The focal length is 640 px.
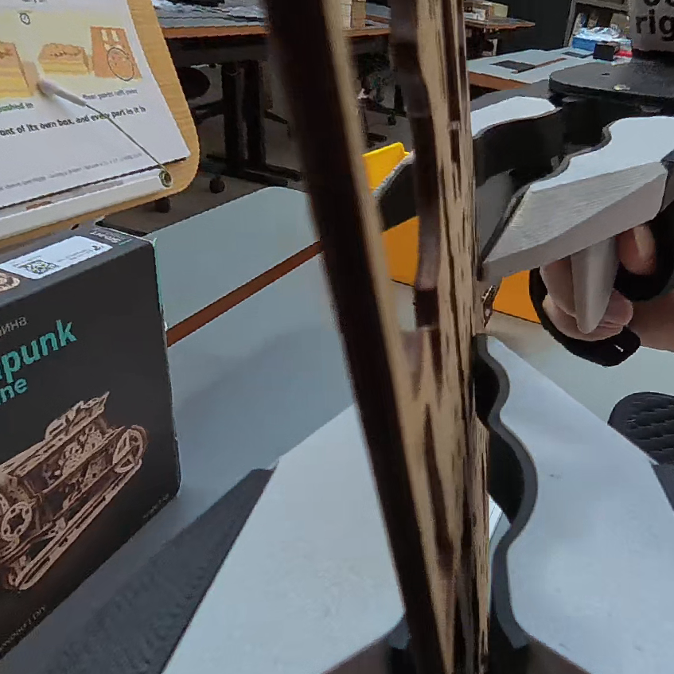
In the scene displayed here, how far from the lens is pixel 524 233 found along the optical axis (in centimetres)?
15.7

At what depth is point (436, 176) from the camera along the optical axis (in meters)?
0.08

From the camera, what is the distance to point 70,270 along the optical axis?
0.32m

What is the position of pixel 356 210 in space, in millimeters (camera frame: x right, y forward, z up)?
(2, 46, 9)

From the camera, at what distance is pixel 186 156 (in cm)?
58.0

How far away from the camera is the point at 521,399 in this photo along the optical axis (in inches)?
4.19

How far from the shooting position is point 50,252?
1.087ft

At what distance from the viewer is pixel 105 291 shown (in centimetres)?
33.2

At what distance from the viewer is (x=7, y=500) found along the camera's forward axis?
31.1 cm

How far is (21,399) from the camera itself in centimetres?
30.4
